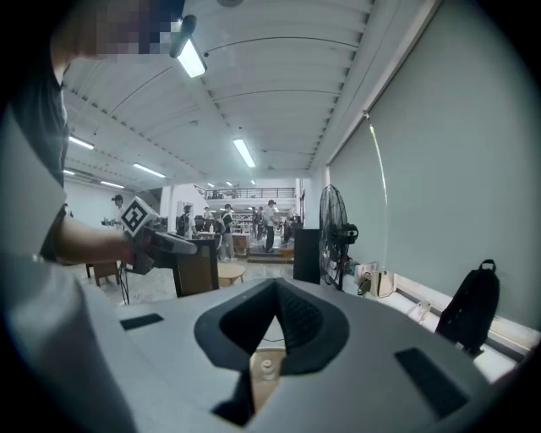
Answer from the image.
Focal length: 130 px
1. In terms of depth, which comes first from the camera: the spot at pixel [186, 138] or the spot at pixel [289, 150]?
the spot at pixel [186, 138]
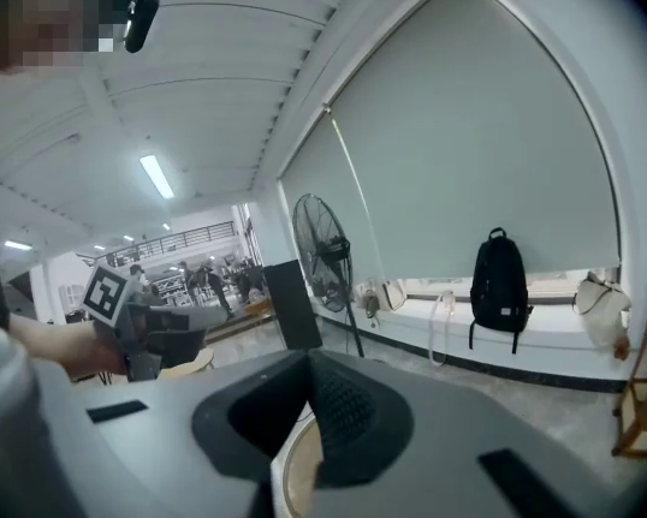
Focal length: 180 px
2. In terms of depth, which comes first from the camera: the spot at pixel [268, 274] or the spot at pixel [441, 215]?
the spot at pixel [441, 215]
